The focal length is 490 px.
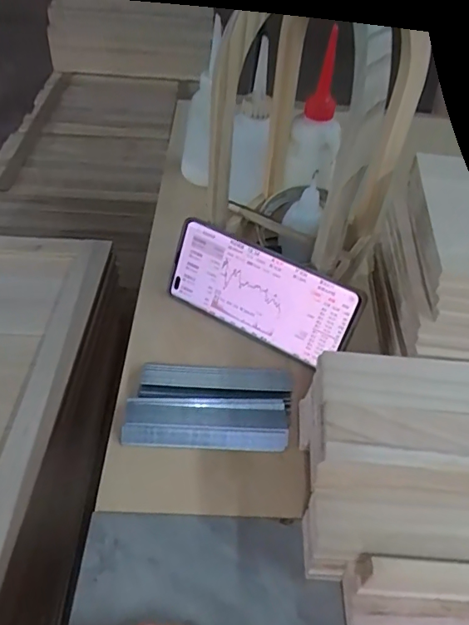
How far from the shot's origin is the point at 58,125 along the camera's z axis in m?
1.20

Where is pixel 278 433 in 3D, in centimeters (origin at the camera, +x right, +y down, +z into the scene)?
(3.2, 8.7, 35.3)

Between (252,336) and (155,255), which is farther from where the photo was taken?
(155,255)

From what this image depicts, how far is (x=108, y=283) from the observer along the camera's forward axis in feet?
2.04

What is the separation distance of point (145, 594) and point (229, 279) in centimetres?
23.4

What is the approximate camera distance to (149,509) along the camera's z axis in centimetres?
31.8

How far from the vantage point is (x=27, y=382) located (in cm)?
47.1

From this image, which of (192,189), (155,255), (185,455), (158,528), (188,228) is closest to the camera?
(158,528)

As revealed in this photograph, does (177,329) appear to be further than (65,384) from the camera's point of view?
No

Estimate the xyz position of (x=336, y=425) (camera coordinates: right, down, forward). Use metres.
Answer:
(0.060, 0.067, 0.291)

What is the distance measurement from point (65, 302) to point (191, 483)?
29.0 centimetres

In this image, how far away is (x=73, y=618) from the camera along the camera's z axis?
0.27m

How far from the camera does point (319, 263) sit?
1.242 ft

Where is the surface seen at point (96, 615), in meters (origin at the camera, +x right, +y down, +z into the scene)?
(-0.077, 0.169, 0.274)

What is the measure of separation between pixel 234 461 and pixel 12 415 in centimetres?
22.4

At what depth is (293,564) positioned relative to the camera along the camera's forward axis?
0.989 feet

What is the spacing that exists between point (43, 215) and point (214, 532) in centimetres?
87.6

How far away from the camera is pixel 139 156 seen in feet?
3.55

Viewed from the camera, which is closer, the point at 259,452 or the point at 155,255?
the point at 259,452

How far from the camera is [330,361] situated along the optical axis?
0.31 metres

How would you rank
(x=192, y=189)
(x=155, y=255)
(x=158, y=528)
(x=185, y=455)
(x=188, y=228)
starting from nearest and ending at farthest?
(x=158, y=528) < (x=185, y=455) < (x=188, y=228) < (x=155, y=255) < (x=192, y=189)

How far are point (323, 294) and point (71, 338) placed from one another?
0.27 meters

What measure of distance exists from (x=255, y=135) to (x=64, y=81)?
3.713ft
